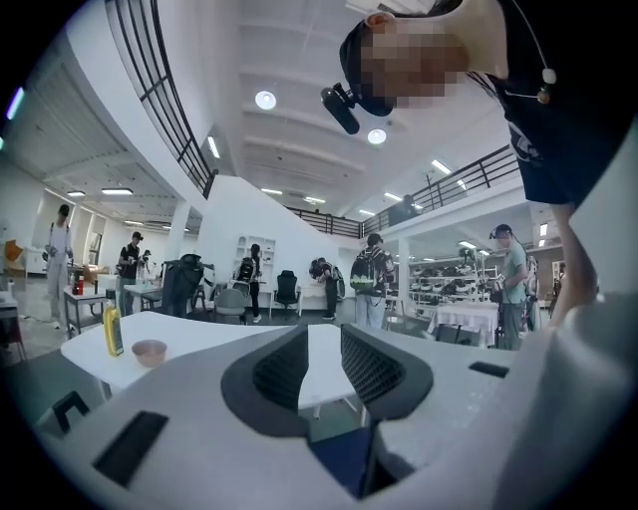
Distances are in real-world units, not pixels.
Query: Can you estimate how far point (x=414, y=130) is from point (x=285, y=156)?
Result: around 4.33 m
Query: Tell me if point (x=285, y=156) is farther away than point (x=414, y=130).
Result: yes
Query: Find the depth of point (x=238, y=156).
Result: around 4.21 m
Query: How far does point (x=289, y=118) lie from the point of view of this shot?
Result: around 3.51 m
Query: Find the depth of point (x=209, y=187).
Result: around 3.19 m
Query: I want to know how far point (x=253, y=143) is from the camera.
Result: around 4.24 m
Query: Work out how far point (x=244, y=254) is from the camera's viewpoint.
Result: around 3.22 m
